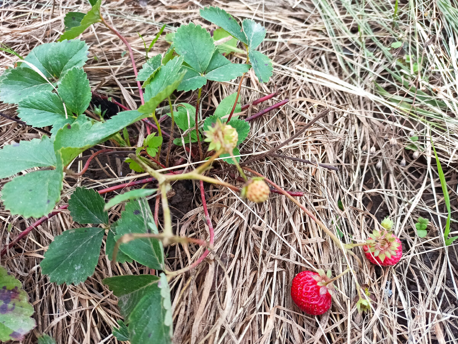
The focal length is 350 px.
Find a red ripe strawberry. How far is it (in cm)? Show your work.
Position in the image: (312, 291)
Opposite edges: (303, 271), (321, 314)
Span in pixels = sqrt((321 - 303)^2 + (314 - 271)^2) = 47 px
Physical span: about 2.6 cm
Depth = focal length * physical span / span in pixels = 350 * 2.6 / 47 = 19.4 cm
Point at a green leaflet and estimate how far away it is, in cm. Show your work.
Position in the image: (140, 225)
Opposite edges: (129, 201), (151, 268)
Span in pixels = sqrt((151 - 129)^2 + (268 - 201)^2) = 71 px
Physical span: about 3.6 cm
Depth = focal length * physical span / span in pixels = 350 * 3.6 / 71 = 17.7 cm
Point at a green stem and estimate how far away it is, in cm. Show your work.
Position in the image: (197, 123)
Opposite edges: (199, 89), (201, 159)
Span in pixels = sqrt((201 - 199)^2 + (159 - 89)^2) = 70 px
Physical span: about 4.5 cm
Depth = focal length * physical span / span in pixels = 350 * 4.5 / 70 = 22.5 cm
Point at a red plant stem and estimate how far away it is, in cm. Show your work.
Position in the image: (210, 230)
Opposite edges: (201, 262), (202, 181)
Span in pixels = sqrt((202 - 201)^2 + (262 - 181)^2) = 81 px
Physical span: about 4.4 cm
Depth = focal length * physical span / span in pixels = 350 * 4.4 / 81 = 19.0 cm
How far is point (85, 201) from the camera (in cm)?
19.7
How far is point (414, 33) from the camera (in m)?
0.308
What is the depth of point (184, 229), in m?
0.223
